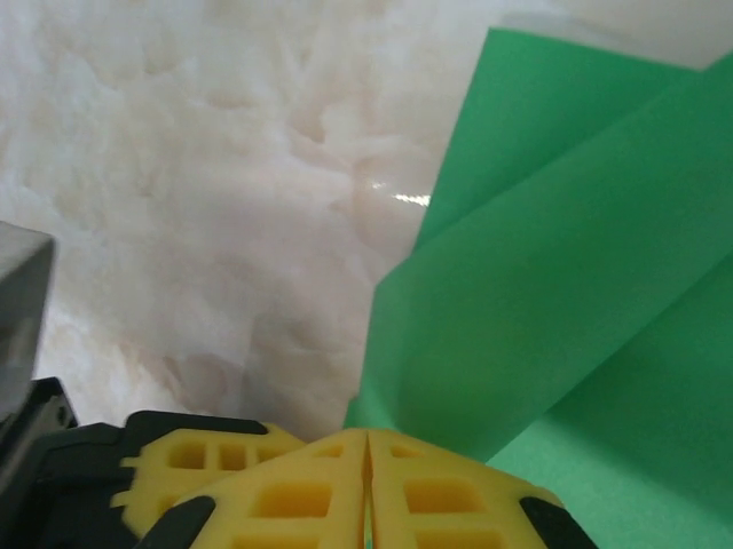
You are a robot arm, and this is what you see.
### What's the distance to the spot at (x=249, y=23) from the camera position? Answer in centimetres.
Close to 12.7 centimetres.

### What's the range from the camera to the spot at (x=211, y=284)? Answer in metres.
About 0.157 metres from the camera.

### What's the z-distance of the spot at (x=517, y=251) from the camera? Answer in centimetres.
8.5 centimetres from the camera.

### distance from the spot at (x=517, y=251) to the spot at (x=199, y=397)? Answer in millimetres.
Roughly 137 millimetres.

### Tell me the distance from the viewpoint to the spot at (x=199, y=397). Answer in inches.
The spot at (x=199, y=397) sits about 6.8 inches away.

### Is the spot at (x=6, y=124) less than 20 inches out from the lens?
yes

